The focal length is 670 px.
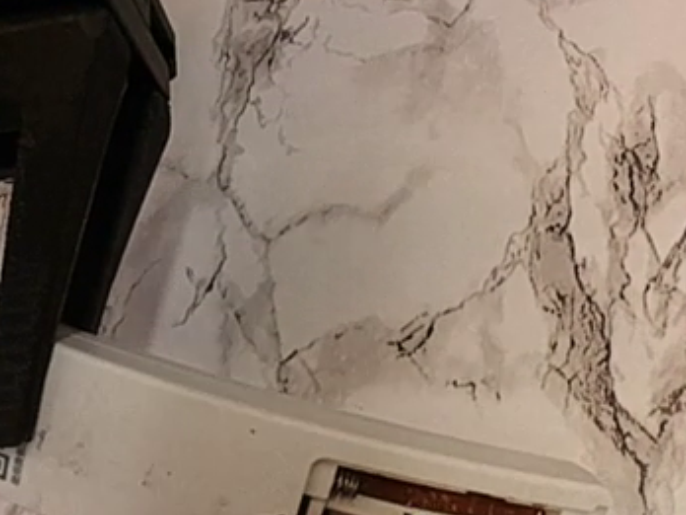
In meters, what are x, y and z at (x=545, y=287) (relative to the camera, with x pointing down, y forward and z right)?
(0.008, 0.171, 0.053)

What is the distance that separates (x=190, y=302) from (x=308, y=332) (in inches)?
1.70

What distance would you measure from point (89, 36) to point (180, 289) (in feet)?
0.405

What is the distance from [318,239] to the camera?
0.202m

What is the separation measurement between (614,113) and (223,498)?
15.2 centimetres

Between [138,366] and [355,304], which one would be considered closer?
[138,366]

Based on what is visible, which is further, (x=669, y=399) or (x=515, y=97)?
(x=515, y=97)

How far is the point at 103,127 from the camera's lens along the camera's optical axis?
0.106m

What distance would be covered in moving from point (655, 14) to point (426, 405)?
14.8 cm

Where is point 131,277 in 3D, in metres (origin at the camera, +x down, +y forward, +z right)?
(0.007, 0.220, -0.072)

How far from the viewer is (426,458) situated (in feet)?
0.388

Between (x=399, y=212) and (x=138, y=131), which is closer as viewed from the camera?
(x=138, y=131)

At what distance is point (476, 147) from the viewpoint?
19.8cm

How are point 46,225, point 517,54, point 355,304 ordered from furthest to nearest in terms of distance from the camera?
point 517,54
point 355,304
point 46,225

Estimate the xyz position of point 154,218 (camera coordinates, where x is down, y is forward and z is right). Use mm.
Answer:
(-13, 228, -66)

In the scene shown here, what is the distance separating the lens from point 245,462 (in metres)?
0.116

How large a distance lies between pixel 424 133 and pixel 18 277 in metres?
0.137

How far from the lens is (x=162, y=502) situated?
0.377 ft

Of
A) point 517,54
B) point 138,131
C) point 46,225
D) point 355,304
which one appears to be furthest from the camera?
point 517,54

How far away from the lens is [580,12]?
0.208 metres

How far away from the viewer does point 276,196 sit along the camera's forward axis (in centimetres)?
21.5

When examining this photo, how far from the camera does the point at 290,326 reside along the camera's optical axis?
191 mm

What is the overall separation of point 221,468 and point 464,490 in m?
0.046
